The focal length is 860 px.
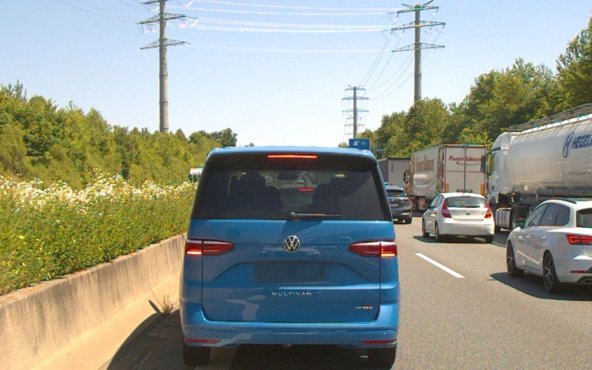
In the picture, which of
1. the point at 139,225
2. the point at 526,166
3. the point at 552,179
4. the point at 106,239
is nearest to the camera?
the point at 106,239

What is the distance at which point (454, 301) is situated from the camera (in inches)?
486

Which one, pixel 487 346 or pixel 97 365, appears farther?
pixel 487 346

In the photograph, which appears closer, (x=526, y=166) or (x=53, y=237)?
(x=53, y=237)

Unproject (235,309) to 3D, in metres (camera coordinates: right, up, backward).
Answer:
(-0.48, -0.95, -6.92)

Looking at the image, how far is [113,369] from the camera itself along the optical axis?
7337mm

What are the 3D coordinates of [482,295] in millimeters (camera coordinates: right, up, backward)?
(2786, -1586, -12913)

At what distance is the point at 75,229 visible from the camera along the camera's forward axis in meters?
7.18

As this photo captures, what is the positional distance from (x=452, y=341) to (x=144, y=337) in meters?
3.21

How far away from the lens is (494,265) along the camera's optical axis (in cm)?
1829

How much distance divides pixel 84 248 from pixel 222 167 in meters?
1.47

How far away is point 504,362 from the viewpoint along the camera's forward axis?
25.7ft

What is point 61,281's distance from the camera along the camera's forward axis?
6.85 meters

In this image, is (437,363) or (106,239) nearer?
(437,363)

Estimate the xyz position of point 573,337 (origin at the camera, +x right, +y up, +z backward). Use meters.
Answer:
(2.97, -1.56, -9.25)

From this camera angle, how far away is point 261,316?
6922mm

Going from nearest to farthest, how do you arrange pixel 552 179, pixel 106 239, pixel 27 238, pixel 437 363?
pixel 27 238
pixel 437 363
pixel 106 239
pixel 552 179

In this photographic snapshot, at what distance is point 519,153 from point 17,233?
25238 millimetres

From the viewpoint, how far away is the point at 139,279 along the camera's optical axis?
9.70 metres

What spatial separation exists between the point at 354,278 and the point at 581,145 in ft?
59.0

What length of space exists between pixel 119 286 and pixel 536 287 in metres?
7.99

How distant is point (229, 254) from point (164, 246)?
4885 millimetres

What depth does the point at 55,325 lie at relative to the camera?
6.44 metres
